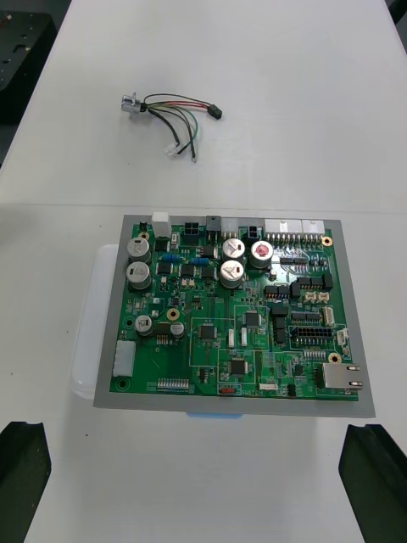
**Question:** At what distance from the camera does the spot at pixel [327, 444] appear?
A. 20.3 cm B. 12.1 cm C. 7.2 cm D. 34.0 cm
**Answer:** D

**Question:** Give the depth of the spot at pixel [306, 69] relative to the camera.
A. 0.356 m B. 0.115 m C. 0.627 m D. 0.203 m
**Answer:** C

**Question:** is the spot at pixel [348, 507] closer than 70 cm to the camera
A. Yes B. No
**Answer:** A

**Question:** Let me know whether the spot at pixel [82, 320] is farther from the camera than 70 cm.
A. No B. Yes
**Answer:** A

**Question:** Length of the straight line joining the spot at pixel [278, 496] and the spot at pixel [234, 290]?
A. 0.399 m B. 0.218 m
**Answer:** B

